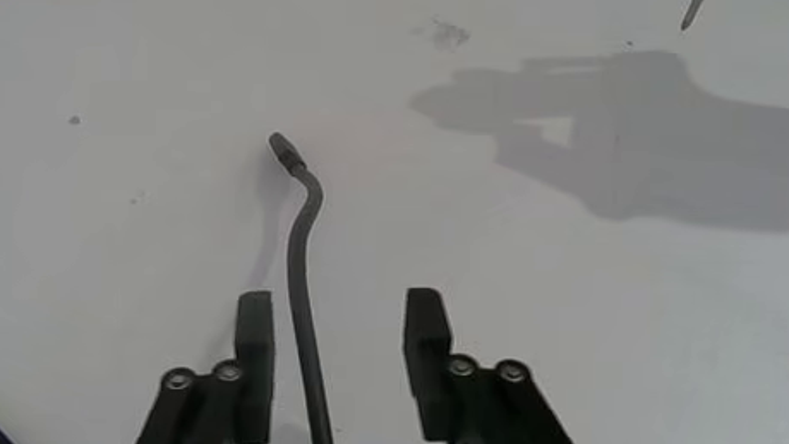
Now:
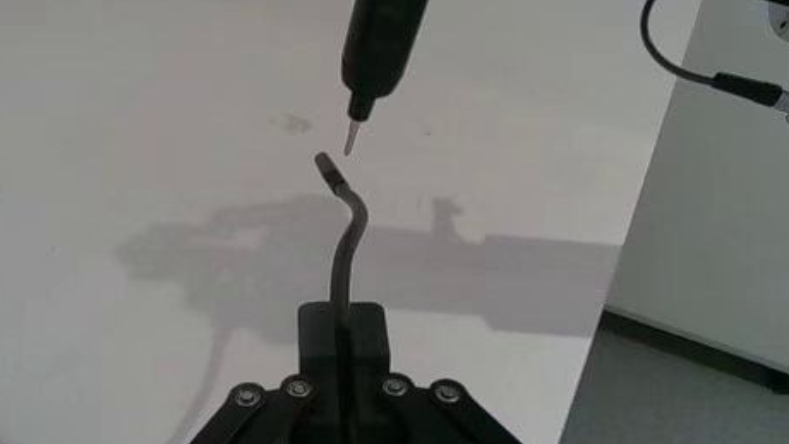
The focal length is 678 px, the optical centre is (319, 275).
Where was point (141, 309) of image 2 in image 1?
[244, 255]
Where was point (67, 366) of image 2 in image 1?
[152, 325]
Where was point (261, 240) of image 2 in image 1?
[397, 168]
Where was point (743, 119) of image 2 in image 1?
out of view
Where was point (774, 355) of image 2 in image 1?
out of view
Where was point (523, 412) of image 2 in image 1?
[774, 412]
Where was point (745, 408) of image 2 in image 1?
out of view
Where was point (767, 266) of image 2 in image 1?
out of view
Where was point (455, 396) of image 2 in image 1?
on the gripper
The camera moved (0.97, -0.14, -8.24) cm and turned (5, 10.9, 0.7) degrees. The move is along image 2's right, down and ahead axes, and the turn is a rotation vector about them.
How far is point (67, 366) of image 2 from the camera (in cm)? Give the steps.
Match in image 1: (152, 325)
Lens distortion: small
Corrected for the turn = (152, 325) rotated by (-5, -10.9, -0.7) degrees = (5, 394)
Disparity in x = 5 − 67 = -62 px
Pixels from centre = 5 − 319 = -314 px
Depth = (focal length × move right − pixels from centre × move ahead) / disparity = (678 × 0.97 − (-314) × (-8.24)) / (-62) = (657.66 − 2587.36) / (-62) = -1929.7 / (-62) = 31.1 cm
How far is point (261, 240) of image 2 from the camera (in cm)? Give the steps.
Match in image 1: (397, 168)
Lens distortion: small
Corrected for the turn = (397, 168) rotated by (-5, -10.9, -0.7) degrees = (266, 228)
Disparity in y = 228 − 240 = -12 px
Pixels from centre = 228 − 275 = -47 px
Depth = (focal length × move down − pixels from centre × move ahead) / disparity = (678 × (-0.14) − (-47) × (-8.24)) / (-12) = (-94.92 − 387.28) / (-12) = -482.2 / (-12) = 40.2 cm
